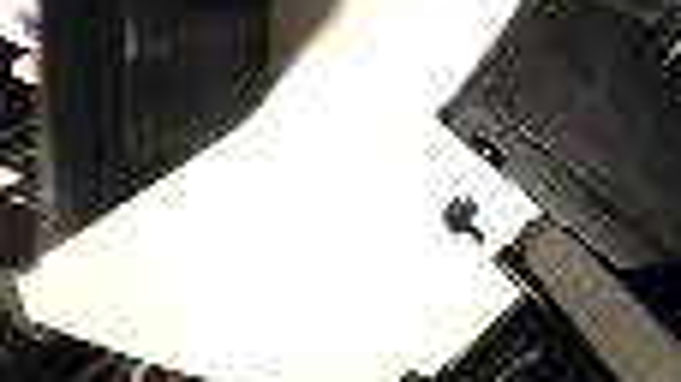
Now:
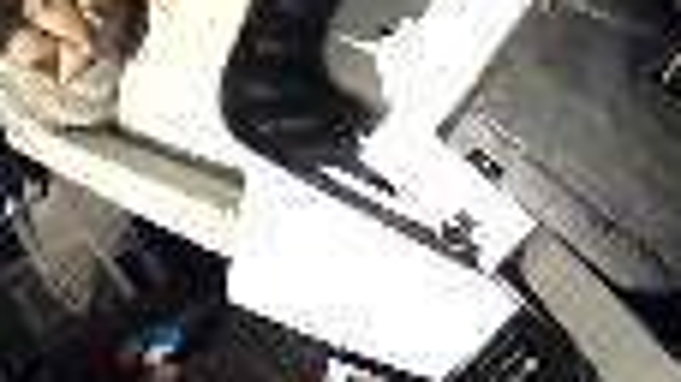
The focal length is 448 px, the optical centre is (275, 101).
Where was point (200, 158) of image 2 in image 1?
hidden
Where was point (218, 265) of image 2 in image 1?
hidden
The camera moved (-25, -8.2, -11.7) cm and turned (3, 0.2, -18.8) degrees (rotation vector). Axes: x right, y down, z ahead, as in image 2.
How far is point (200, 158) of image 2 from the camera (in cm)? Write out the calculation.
Match in image 1: hidden, so can't triangulate
Depth by eye: about 94.0 cm
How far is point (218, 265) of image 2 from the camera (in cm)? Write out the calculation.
Match in image 1: hidden, so can't triangulate
Depth by eye: about 121.4 cm
